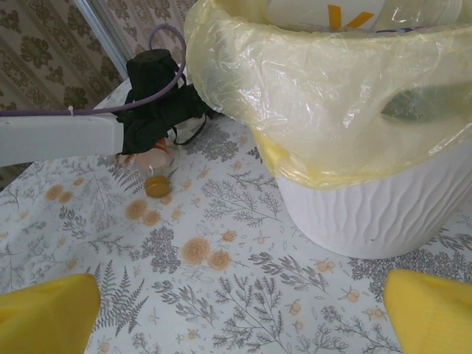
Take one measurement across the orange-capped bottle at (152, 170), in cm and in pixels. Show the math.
True size ≈ 5.1 cm
Endpoints: (140, 174), (169, 166)
Size in pixels = √((169 − 140)² + (174 − 166)²) = 30 px
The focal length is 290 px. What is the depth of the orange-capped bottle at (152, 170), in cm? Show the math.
Depth = focal length × true size ÷ size in pixels = 290 × 5.1 ÷ 30 = 49.3 cm
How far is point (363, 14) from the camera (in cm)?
26.3
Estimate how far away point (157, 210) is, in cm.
48.6
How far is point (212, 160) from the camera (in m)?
0.525
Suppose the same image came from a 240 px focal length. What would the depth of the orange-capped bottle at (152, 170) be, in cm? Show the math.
Depth = focal length × true size ÷ size in pixels = 240 × 5.1 ÷ 30 = 40.8 cm
